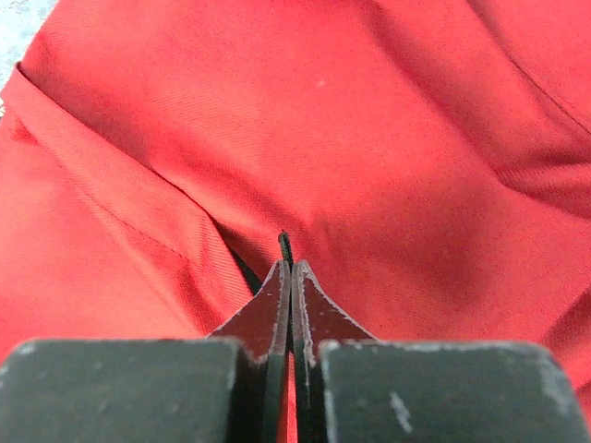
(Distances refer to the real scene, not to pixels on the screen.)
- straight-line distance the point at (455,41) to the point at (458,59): 7mm
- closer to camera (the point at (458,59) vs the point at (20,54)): the point at (458,59)
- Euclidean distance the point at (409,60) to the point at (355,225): 65mm
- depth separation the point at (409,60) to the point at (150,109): 24mm
